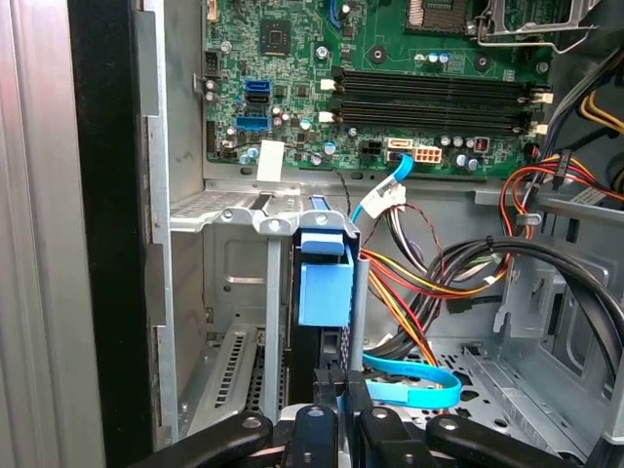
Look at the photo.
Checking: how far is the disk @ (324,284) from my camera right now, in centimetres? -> I'd say 15.4 centimetres.
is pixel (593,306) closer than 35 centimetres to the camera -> yes
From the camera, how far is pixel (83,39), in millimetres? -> Roughly 116 millimetres.
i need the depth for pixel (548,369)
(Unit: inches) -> About 10.4 inches from the camera.
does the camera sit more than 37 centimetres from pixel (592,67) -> no
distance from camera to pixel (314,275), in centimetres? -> Depth: 15.3 centimetres.
